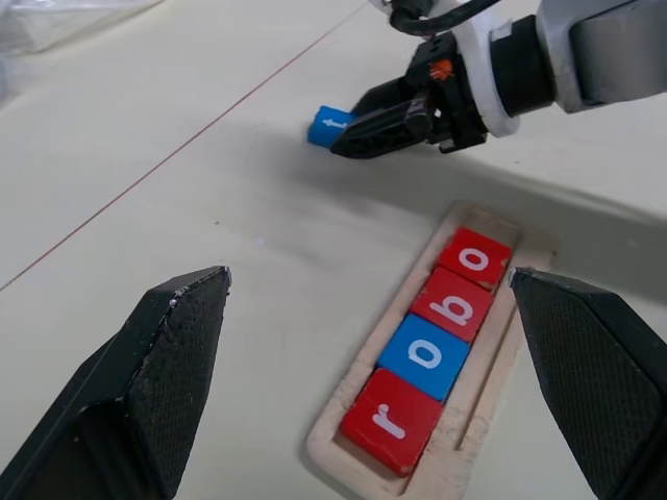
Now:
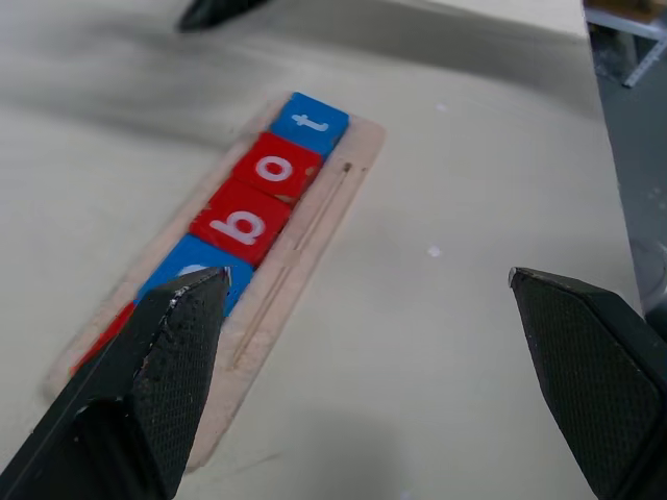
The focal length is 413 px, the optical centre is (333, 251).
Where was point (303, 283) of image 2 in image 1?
[509, 366]
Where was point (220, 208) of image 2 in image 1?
[435, 292]
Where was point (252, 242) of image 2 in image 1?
[465, 323]
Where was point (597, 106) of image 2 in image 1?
out of view
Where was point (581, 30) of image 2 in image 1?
out of view
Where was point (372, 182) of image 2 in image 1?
hidden
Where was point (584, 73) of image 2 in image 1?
out of view
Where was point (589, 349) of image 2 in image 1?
on the gripper
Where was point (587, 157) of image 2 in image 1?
out of view
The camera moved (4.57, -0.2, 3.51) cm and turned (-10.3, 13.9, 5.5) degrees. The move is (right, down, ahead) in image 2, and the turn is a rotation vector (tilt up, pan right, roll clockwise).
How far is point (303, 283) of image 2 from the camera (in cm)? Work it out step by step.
Same point in image 1: (509, 366)
Lens distortion: small
With the camera's turn undone = (509, 366) rotated by (10.3, -13.9, -5.5) degrees = (402, 273)
Parallax in x = 402 − 303 = 99 px
Pixels from centre = 402 − 333 = 69 px
Depth = (focal length × move right − pixels from centre × move ahead) / parallax = (413 × 4.57 − 69 × 3.51) / 99 = (1887.41 − 242.19) / 99 = 1645.22 / 99 = 16.6 cm
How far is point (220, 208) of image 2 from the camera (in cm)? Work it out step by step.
Same point in image 1: (435, 292)
Lens distortion: small
With the camera's turn undone = (435, 292) rotated by (10.3, -13.9, -5.5) degrees = (332, 212)
Parallax in x = 332 − 220 = 112 px
Pixels from centre = 332 − 333 = -1 px
Depth = (focal length × move right − pixels from centre × move ahead) / parallax = (413 × 4.57 − (-1) × 3.51) / 112 = (1887.41 − (-3.51)) / 112 = 1890.92 / 112 = 16.9 cm
